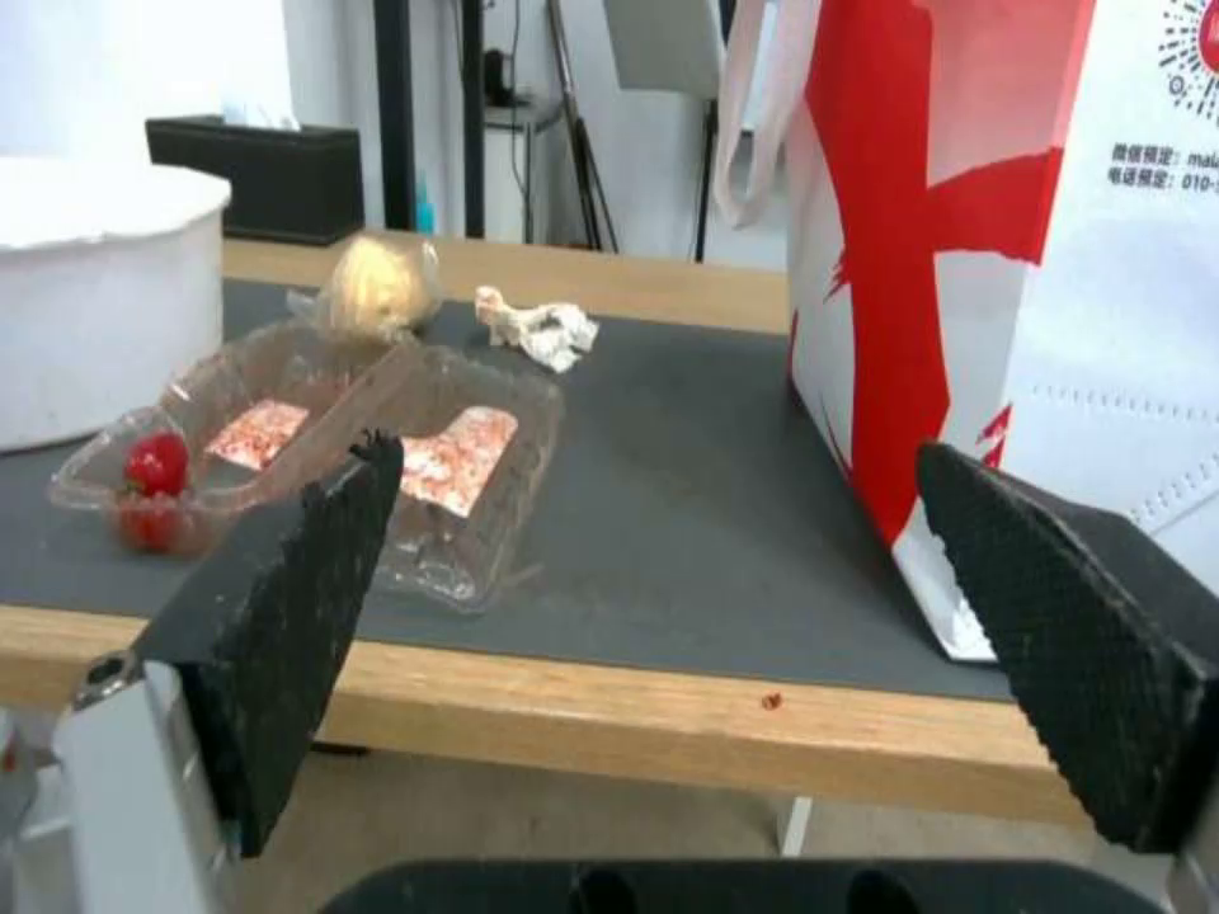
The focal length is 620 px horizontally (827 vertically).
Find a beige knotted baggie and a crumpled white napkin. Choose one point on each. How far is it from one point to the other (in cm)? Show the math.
Beige knotted baggie: pixel (372, 288), depth ~ 48.6 cm
Crumpled white napkin: pixel (536, 329), depth ~ 52.9 cm
Gap across the image ~ 12.5 cm
Depth gap = 52.9 - 48.6 = 4.3 cm
Straight-line distance = sqrt(gap across the image**2 + depth gap**2) = sqrt(12.5**2 + 4.3**2) = 13.2 cm
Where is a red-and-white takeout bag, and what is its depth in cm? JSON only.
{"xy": [1016, 255], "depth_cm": 24.1}
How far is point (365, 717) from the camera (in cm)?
25.1
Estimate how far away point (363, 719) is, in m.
0.251
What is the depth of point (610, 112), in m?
2.815
